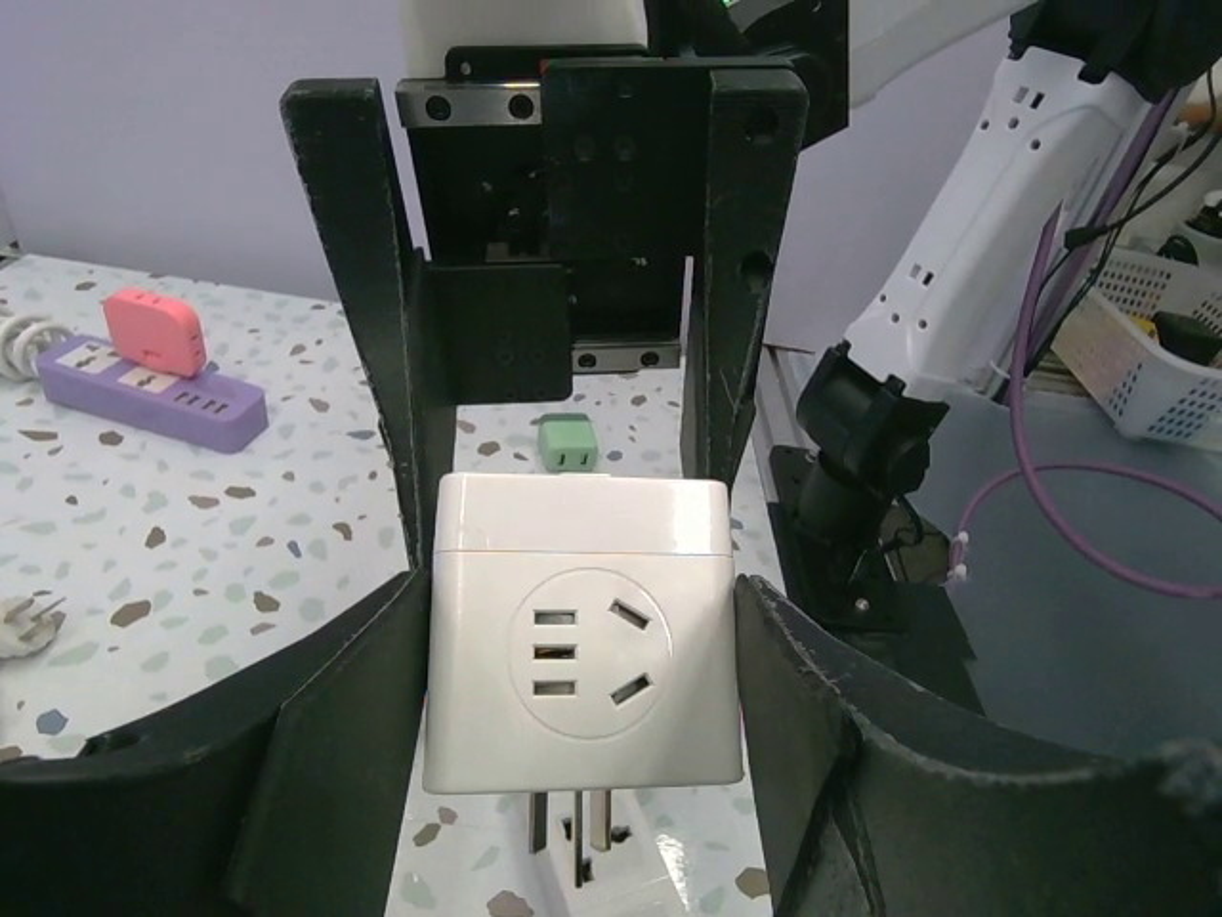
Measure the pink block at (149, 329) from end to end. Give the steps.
Physical size ≈ 7.2 cm
Edges: (105, 318), (203, 344)
Size in the image = √((203 − 105)² + (344 − 318)²) = 101 px
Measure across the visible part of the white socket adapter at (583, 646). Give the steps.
Physical size ≈ 5.7 cm
Edges: (583, 476), (583, 788)
Size in the image = 788 − 476 = 312 px
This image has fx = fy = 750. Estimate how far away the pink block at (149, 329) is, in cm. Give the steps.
Distance = focal length × physical size ÷ size in the image = 750 × 7.2 ÷ 101 = 53.5 cm
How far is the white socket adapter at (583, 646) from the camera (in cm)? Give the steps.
Distance = focal length × physical size ÷ size in the image = 750 × 5.7 ÷ 312 = 13.7 cm
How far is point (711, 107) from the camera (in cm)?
16.4
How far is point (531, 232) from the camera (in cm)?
20.5
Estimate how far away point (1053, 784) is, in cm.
4.3
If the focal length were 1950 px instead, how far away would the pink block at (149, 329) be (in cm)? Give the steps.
Distance = focal length × physical size ÷ size in the image = 1950 × 7.2 ÷ 101 = 139.0 cm
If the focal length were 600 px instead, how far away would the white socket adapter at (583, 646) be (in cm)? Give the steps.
Distance = focal length × physical size ÷ size in the image = 600 × 5.7 ÷ 312 = 11.0 cm
